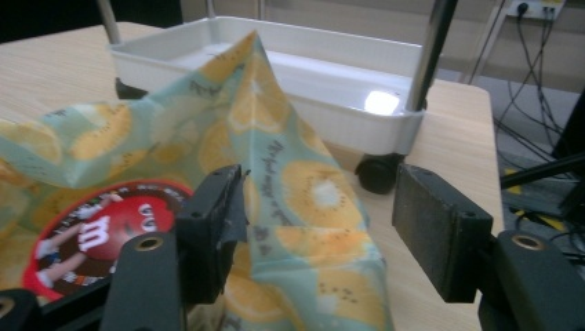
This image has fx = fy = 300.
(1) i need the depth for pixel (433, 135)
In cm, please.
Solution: about 34.6 centimeters
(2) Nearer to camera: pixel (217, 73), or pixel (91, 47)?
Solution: pixel (217, 73)
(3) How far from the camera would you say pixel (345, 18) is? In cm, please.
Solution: about 153.5 centimeters
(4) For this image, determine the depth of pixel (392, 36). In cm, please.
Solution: about 148.8 centimeters
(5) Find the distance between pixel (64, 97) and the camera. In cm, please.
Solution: about 38.1 centimeters
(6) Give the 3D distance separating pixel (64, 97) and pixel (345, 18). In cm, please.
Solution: about 145.3 centimeters
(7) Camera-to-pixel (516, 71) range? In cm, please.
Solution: about 134.9 centimeters
